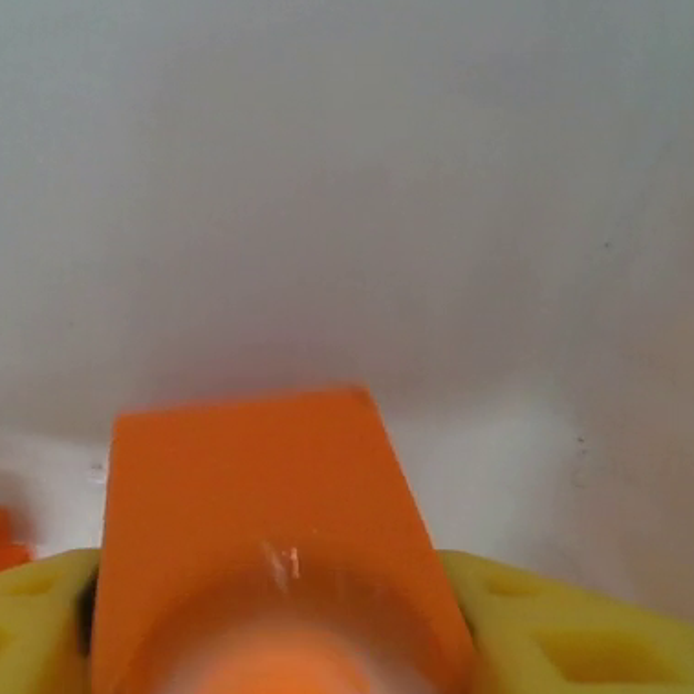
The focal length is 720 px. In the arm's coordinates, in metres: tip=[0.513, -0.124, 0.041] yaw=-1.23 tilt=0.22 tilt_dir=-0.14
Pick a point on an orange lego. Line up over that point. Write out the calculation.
Orange lego: at (240, 500)
Where the gripper would land: (267, 583)
Gap right in the image ≈ -0.003 m
Gap up in the image ≈ 0.016 m
Image right, in the arm's axes = (cos(yaw), sin(yaw)) = (cos(-1.23), sin(-1.23)) = (0.334, -0.942)
Image up, in the arm's axes = (-sin(yaw), cos(yaw)) = (0.942, 0.334)
Move = gap right × image right + gap up × image up = -0.003 × (0.334, -0.942) + 0.016 × (0.942, 0.334) = (0.014, 0.008) m
Goal = tip + move = (0.513, -0.124) + (0.014, 0.008) = (0.527, -0.116) m
Length of the move = √(0.014² + 0.008²) = 0.016 m
Lined up before moving (within 0.02 m)? 0.016 < 0.02, so yes
